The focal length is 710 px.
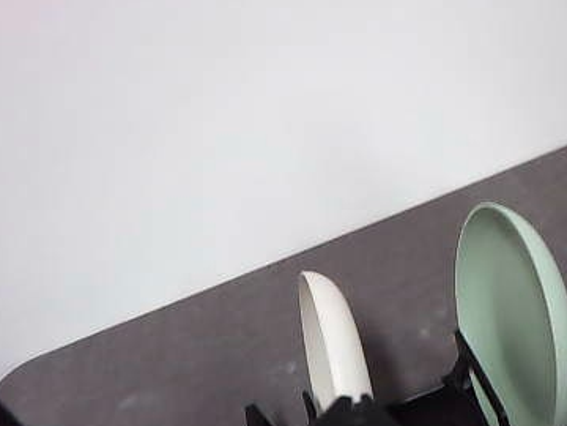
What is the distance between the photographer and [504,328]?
57.3 centimetres

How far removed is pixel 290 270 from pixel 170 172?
0.184 meters

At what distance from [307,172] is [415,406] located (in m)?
0.338

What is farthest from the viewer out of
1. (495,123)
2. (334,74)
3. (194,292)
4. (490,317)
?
(194,292)

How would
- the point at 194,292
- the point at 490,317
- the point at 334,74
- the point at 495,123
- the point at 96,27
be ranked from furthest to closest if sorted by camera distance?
the point at 194,292 > the point at 495,123 > the point at 334,74 > the point at 96,27 > the point at 490,317

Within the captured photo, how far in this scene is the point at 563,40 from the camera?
2.679 ft

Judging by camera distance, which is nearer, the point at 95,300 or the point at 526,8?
the point at 526,8

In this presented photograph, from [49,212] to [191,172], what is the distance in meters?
0.165

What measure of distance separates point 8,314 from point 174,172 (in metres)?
0.280

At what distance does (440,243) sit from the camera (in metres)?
0.819

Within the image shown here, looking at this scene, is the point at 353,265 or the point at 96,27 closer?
the point at 96,27

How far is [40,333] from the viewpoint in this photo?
929mm

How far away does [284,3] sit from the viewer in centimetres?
76.1

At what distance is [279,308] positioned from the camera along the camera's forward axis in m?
0.833

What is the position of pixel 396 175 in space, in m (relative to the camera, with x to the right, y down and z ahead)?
(0.139, -0.046, 0.881)

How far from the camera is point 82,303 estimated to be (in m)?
0.915

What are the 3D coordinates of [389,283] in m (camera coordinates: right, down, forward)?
(0.120, 0.079, 0.796)

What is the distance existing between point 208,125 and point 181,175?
7.0cm

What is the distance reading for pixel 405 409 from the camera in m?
0.621

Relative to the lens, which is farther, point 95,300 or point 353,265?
point 95,300

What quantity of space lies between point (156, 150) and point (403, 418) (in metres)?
0.407

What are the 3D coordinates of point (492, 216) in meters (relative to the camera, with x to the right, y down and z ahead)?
(0.157, 0.002, 0.529)

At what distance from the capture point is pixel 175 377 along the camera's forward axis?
0.800 m
